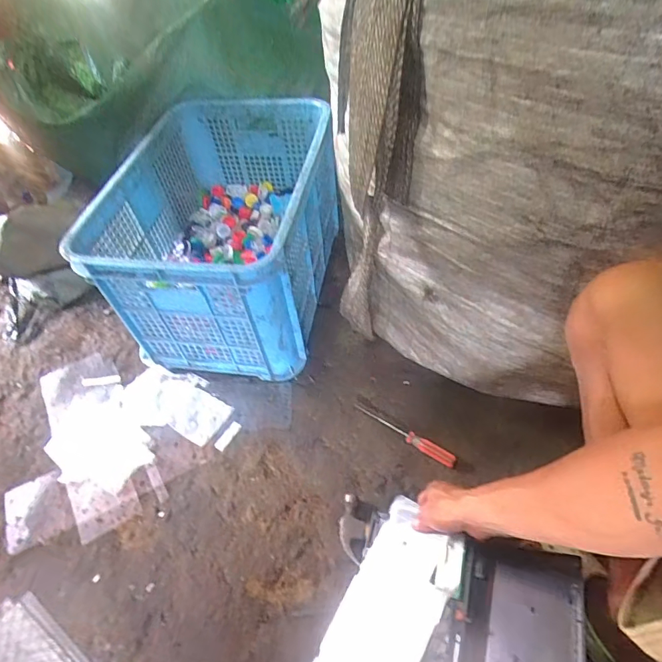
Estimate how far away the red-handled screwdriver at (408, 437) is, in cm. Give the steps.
Opposite edges: (354, 404), (456, 464)
Physical size across the view ~ 20.8 cm
Size in the image = sqrt((456 - 354)**2 + (464 - 404)**2) = 118 px
Focal length ~ 440 px
Depth = focal length * physical size / size in the image = 440 * 20.8 / 118 = 77.6 cm
